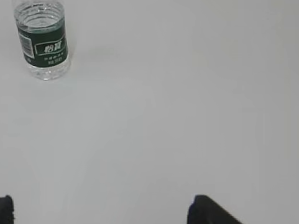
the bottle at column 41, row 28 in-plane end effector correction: left: 6.0 centimetres, up: 1.5 centimetres
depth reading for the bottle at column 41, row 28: 41.2 centimetres
